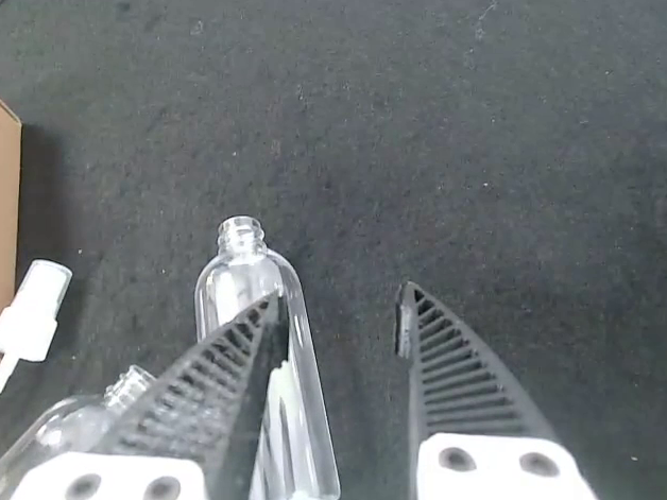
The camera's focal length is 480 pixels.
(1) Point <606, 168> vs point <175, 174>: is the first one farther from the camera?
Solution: No
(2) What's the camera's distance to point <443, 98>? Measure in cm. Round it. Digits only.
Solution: 24
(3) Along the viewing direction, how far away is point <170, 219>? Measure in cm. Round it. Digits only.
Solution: 24
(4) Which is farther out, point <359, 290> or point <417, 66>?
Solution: point <417, 66>
